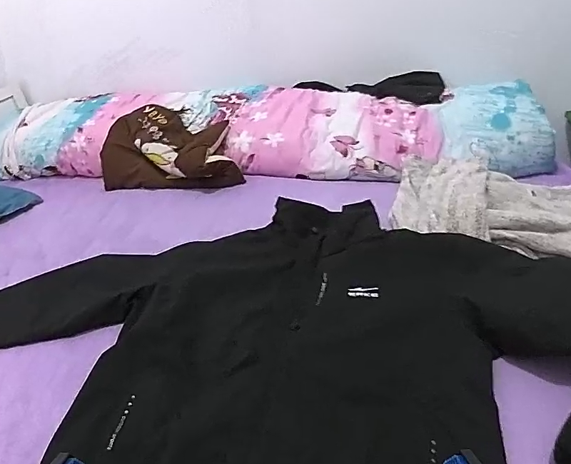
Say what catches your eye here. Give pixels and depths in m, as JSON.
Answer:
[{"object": "brown printed garment", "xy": [163, 152], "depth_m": 1.219}, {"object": "pale grey crumpled garment", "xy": [502, 209], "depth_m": 0.793}]

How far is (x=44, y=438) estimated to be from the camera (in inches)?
19.33

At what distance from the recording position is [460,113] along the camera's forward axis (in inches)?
45.97

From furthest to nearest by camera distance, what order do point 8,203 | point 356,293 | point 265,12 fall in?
point 265,12, point 8,203, point 356,293

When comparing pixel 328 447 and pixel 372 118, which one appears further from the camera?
pixel 372 118

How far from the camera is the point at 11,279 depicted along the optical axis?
34.46 inches

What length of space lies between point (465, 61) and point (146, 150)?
1.08 m

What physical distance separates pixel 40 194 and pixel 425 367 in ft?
4.24

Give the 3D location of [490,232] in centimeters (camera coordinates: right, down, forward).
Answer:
(37.3, -1.5, 74.7)

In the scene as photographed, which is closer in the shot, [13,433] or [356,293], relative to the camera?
[13,433]

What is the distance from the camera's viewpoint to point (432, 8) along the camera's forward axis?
1.30 meters

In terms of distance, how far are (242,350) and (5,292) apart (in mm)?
560

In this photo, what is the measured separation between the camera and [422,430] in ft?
1.54

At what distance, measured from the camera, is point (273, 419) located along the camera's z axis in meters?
0.50

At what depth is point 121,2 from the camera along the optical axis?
1.46 meters

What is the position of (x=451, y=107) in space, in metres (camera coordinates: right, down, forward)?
(0.479, -0.386, 1.201)

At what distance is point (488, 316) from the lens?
0.59m

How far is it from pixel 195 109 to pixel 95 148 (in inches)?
13.58
